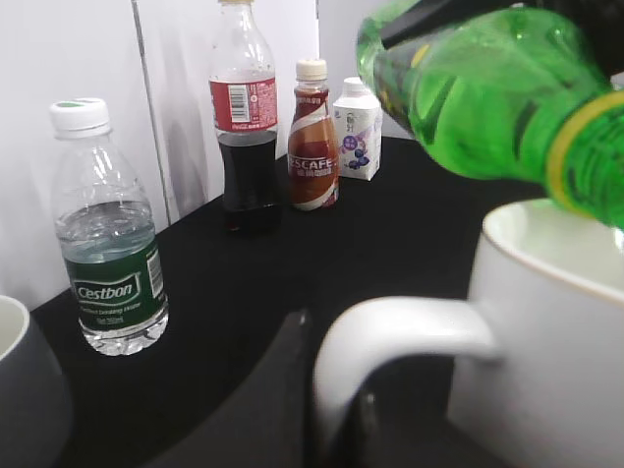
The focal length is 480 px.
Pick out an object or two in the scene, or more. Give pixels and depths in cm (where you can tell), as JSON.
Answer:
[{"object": "brown drink bottle", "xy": [312, 140], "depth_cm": 52.2}, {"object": "cola bottle", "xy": [245, 115], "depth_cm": 44.5}, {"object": "grey mug", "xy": [23, 391], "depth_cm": 23.6}, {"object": "small carton", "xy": [357, 130], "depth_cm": 61.7}, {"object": "water bottle", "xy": [109, 238]}]

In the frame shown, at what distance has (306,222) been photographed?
523mm

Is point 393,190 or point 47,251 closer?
point 47,251

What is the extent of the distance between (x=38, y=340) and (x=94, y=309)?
0.070m

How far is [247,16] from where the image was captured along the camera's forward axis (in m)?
0.435

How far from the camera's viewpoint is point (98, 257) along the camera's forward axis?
1.008 ft

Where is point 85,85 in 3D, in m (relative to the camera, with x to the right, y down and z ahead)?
(-0.189, -0.125, 0.403)

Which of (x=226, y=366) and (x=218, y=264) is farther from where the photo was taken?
(x=218, y=264)

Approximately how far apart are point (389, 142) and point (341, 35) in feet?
0.653

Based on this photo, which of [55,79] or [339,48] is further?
[339,48]

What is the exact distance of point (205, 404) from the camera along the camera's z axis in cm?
30.2

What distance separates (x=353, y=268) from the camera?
17.24 inches

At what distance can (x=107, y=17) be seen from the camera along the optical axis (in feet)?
1.349

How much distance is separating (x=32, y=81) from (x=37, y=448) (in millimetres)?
259

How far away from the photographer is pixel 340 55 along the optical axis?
818 mm

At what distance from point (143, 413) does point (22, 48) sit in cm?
27.1

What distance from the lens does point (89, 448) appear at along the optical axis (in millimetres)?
276

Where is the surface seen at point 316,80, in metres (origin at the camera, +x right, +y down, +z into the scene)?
(0.005, -0.162, 0.505)
